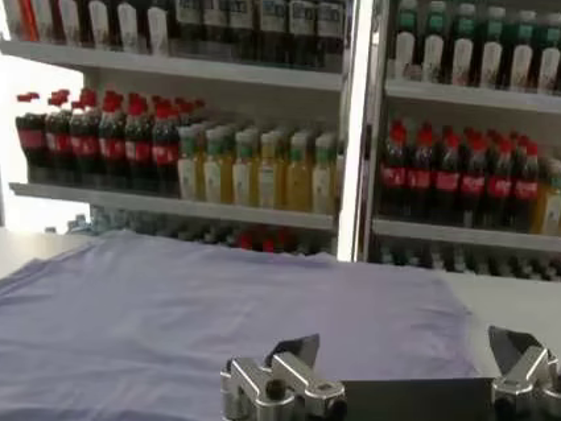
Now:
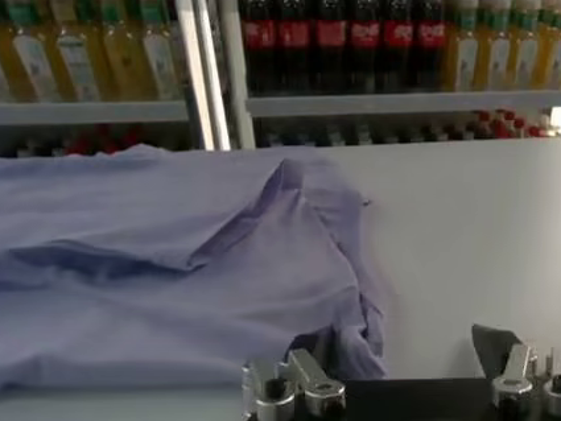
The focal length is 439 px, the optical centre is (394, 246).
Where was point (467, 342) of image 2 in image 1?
hidden
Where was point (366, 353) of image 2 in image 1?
hidden
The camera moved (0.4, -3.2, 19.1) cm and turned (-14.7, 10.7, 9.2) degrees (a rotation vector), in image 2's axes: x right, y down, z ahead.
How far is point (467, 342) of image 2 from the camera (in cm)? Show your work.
Match in image 1: hidden, so can't triangulate
Estimated depth: about 22.6 cm
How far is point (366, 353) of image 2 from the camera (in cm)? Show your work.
Match in image 1: hidden, so can't triangulate
Estimated depth: about 22.4 cm
